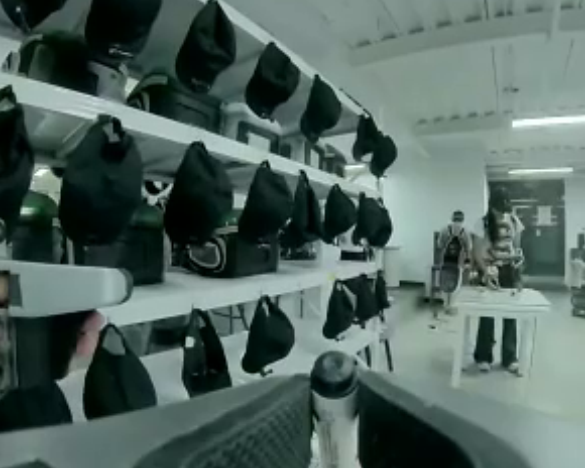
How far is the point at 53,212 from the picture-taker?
2.155 feet

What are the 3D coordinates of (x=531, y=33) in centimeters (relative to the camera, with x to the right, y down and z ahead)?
(168.9, -146.9, 154.2)

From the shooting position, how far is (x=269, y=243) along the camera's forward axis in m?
1.190

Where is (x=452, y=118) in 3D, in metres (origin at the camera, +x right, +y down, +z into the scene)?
(2.197, -1.622, 3.685)

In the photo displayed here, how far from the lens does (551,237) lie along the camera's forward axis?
3.678m

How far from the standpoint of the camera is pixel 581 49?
5.498 feet

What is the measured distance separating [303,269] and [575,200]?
4.702 meters

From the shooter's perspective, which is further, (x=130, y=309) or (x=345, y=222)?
(x=345, y=222)

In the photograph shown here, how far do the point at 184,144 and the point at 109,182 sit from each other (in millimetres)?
269

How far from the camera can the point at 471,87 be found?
282.2cm

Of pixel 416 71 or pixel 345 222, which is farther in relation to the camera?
pixel 416 71

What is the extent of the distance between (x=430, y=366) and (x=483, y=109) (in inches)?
124.96

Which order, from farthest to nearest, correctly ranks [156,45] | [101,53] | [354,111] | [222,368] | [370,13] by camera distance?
[370,13], [354,111], [156,45], [222,368], [101,53]

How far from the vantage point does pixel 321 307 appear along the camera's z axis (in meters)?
2.016

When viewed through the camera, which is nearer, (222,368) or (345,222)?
(222,368)

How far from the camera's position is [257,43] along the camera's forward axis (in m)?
0.938

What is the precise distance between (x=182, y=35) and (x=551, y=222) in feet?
16.919

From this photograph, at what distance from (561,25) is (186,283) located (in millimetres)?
2776

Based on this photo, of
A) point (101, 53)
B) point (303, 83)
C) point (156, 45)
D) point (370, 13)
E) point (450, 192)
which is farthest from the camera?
point (450, 192)

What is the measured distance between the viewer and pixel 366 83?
293.7 cm

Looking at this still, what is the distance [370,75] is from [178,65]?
8.709ft

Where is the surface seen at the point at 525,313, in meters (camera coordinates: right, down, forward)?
(1.406, 0.503, 1.508)

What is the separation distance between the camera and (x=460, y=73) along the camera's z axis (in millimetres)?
2581
